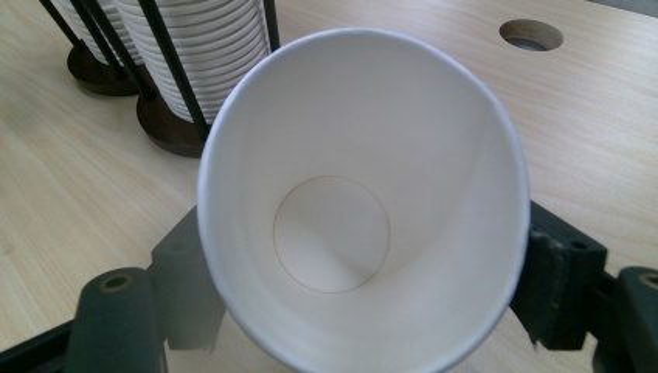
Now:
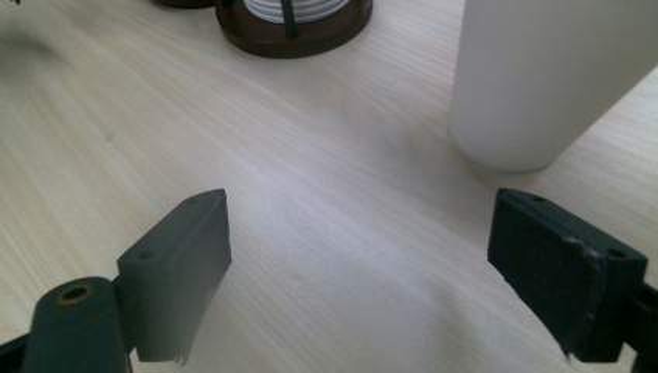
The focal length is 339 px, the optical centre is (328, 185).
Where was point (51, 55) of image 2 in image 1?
out of view
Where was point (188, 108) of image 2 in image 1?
[98, 215]
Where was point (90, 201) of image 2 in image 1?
out of view
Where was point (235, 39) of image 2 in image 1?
[152, 138]
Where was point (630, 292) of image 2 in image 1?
on the gripper
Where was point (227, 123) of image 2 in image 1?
[134, 234]
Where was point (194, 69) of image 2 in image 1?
[111, 168]
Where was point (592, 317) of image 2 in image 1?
on the gripper
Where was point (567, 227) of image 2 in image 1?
on the gripper
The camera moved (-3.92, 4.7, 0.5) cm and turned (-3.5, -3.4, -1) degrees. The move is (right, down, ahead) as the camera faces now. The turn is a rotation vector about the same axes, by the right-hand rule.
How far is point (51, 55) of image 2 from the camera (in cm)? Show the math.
In image 1: out of view, so can't triangulate
Estimated depth ≈ 23.4 cm
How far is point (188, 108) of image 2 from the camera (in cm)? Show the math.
In image 1: (98, 215)
Lens distortion: small
Without the rotation = (98, 215) rotated by (3.5, 3.4, 1) degrees = (127, 190)
Shift in y = 190 − 108 = 82 px
Pixels from centre = 190 − 185 = 5 px
Depth = (focal length × move down − pixels from centre × move ahead) ÷ shift = (339 × 4.7 − 5 × 0.5) ÷ 82 = (1593.3 − 2.5) ÷ 82 = 1590.8 ÷ 82 = 19.4 cm
